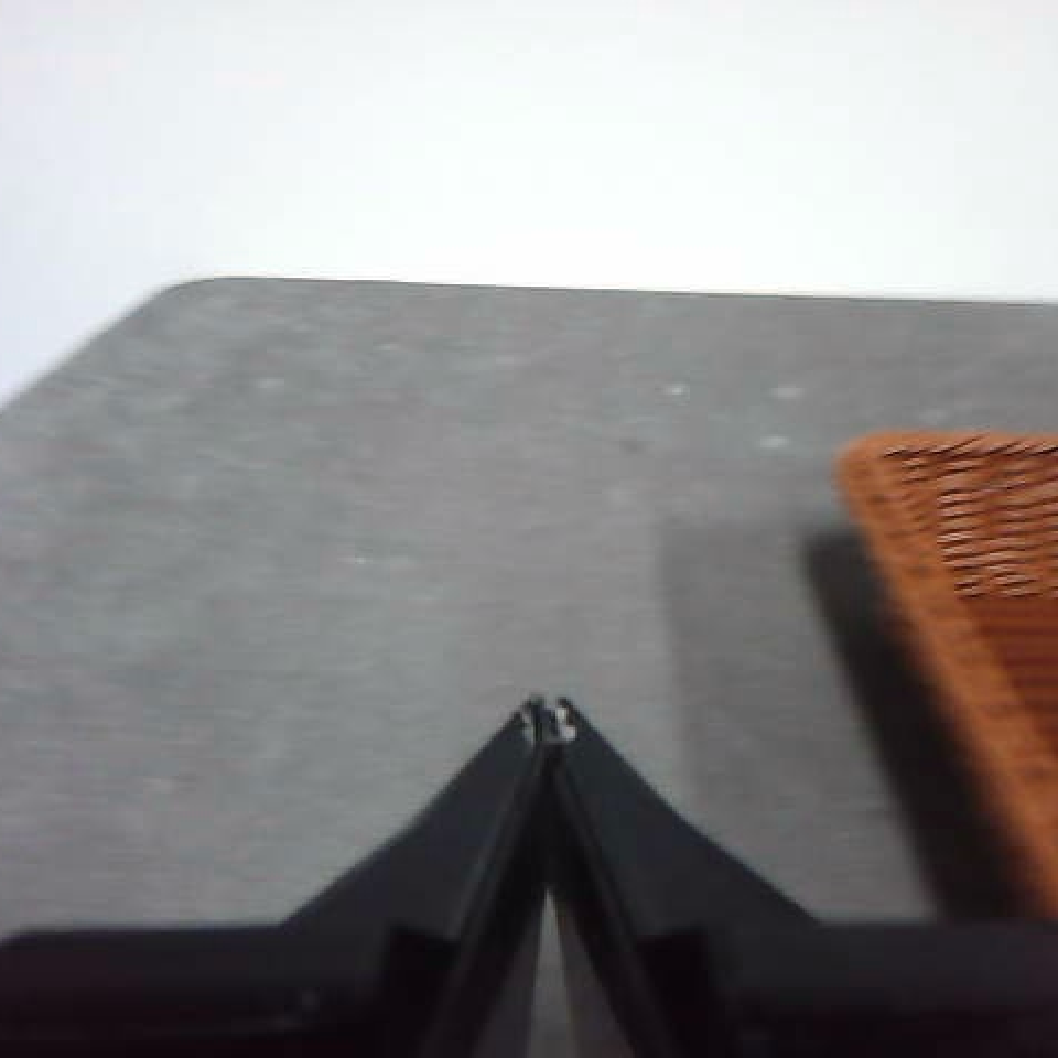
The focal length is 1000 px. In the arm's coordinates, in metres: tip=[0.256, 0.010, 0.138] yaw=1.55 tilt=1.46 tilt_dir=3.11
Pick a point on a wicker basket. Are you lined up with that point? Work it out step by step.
Wicker basket: pixel (1032, 556)
Going straight down, the gripper lands: below the image
Error right in the image ≈ 0.192 m
Error up in the image ≈ 0.233 m
Image right, in the arm's axes = (cos(yaw), sin(yaw)) = (cos(1.55), sin(1.55)) = (0.021, 1.000)
Image up, in the arm's axes = (-sin(yaw), cos(yaw)) = (-1.000, 0.021)
Move = error right × image right + error up × image up = 0.192 × (0.021, 1.000) + 0.233 × (-1.000, 0.021) = (-0.229, 0.197) m
Target = tip + move = (0.256, 0.010) + (-0.229, 0.197) = (0.027, 0.207) m
Length of the move = √((-0.229)² + 0.197²) = 0.302 m
Lined up (within 0.02 m)? 0.302 ≥ 0.02, so no
